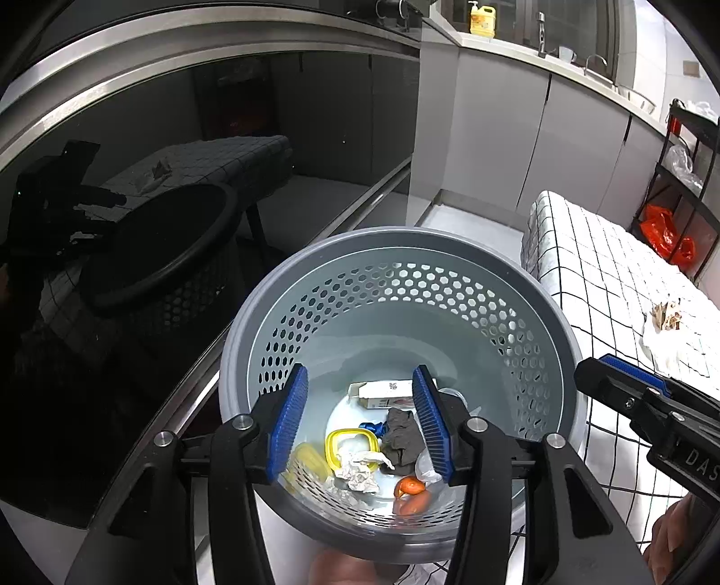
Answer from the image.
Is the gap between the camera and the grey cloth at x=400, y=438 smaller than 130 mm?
no
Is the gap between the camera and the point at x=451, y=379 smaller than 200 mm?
no
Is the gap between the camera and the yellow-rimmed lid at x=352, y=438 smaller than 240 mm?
no
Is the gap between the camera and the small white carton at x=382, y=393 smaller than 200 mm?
no
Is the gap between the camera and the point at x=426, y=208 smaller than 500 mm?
no
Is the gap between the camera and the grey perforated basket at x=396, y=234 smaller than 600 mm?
yes
